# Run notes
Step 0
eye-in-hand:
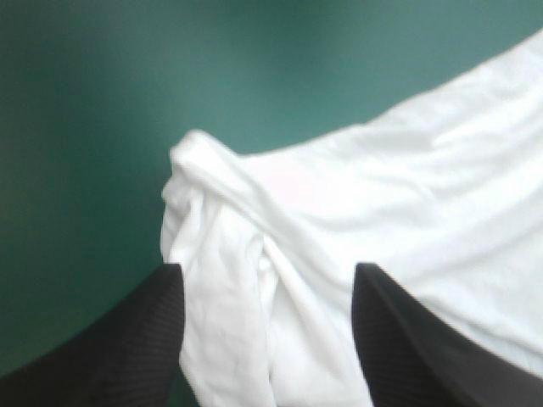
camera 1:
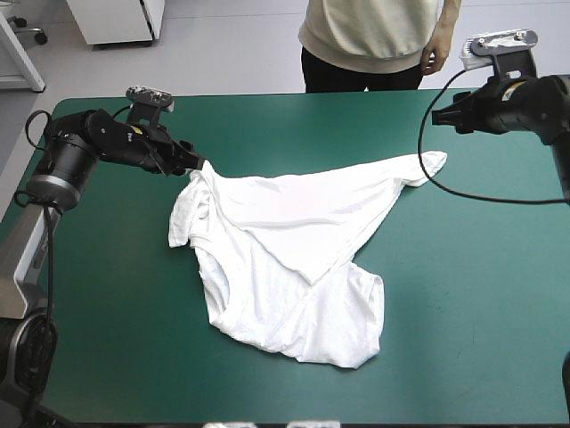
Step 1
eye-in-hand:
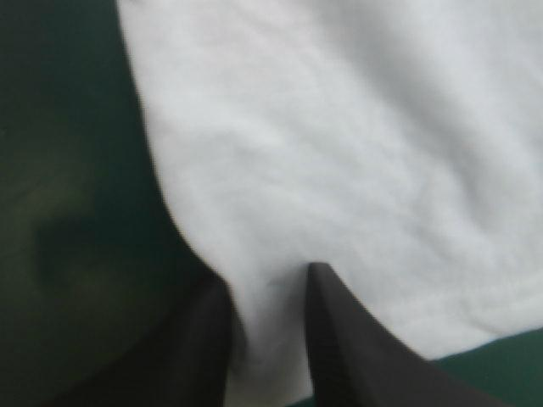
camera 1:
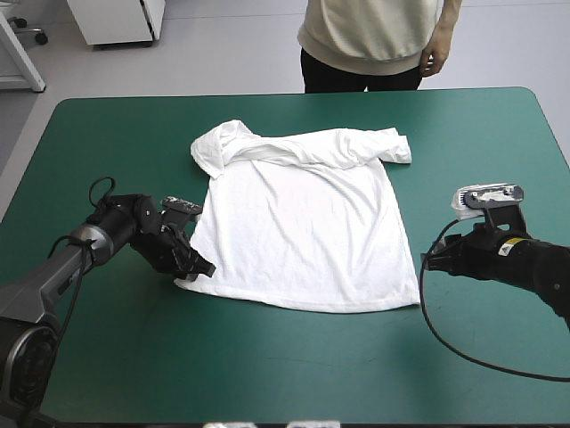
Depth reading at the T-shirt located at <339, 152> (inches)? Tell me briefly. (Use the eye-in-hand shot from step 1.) That's 4.5 inches.
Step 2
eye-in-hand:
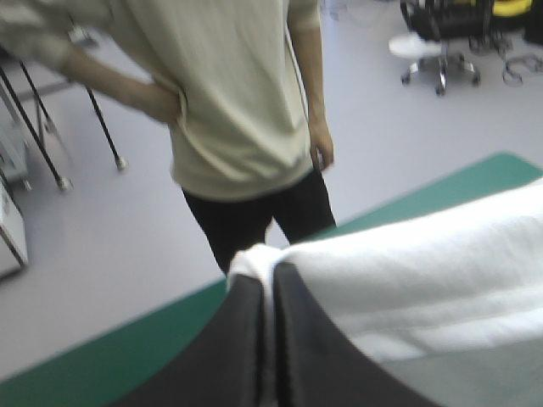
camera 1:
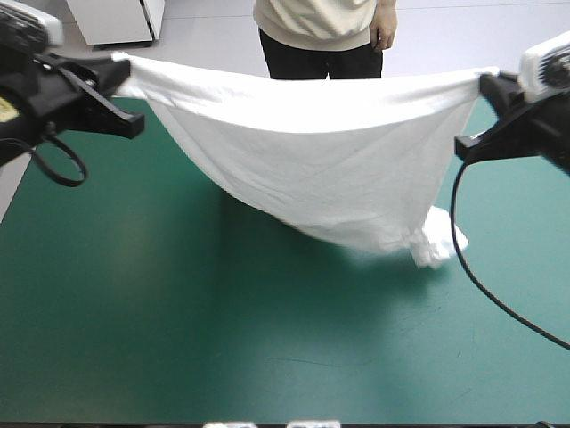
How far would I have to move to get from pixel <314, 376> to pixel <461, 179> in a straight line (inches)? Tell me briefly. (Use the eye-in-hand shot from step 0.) About 7.1 inches.
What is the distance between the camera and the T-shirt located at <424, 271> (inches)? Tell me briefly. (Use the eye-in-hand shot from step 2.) Around 5.2 inches.
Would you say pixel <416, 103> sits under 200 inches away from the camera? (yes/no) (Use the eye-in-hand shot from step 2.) Yes
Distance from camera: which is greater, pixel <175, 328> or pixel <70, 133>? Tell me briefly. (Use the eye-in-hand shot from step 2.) pixel <70, 133>
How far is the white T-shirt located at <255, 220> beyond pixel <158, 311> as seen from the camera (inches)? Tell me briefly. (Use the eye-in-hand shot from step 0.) Around 7.0 inches deeper.
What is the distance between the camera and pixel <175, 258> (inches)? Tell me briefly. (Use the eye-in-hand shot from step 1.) Close to 4.5 inches.
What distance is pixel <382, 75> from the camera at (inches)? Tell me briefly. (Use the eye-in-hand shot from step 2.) 120.6 inches from the camera.
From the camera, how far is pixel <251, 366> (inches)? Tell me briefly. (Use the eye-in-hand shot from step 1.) The camera is 4.7 inches from pixel <251, 366>.
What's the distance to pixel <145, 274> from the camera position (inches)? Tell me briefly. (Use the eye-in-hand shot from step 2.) Roughly 79.8 inches.
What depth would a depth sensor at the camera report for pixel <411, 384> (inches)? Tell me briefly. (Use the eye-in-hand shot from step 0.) Depth: 3.1 inches.
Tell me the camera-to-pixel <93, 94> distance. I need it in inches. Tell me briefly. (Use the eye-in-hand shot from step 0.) 12.7 inches from the camera.
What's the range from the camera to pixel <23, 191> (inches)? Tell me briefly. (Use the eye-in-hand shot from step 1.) 4.1 inches from the camera.
